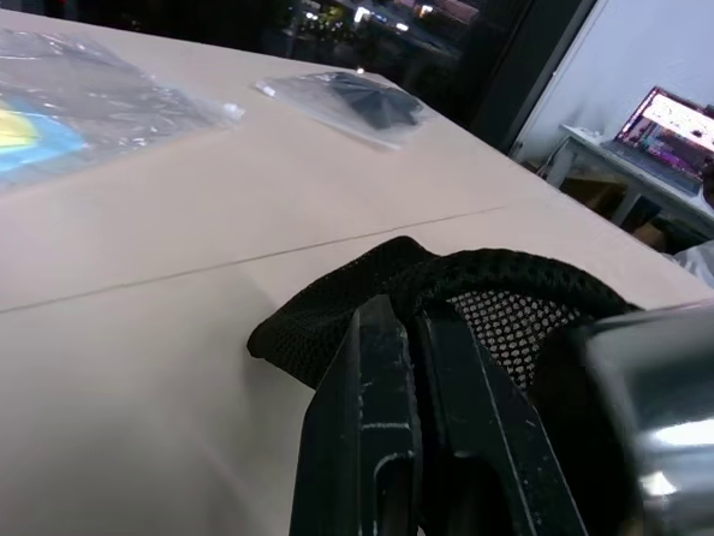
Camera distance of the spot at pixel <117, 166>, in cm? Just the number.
28.0

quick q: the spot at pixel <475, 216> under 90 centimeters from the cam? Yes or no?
yes

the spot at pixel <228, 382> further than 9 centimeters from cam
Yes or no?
yes

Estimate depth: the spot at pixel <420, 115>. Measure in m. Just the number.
0.637

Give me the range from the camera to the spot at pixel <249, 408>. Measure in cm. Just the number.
18.2

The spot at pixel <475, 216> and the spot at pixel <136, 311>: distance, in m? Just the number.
0.338

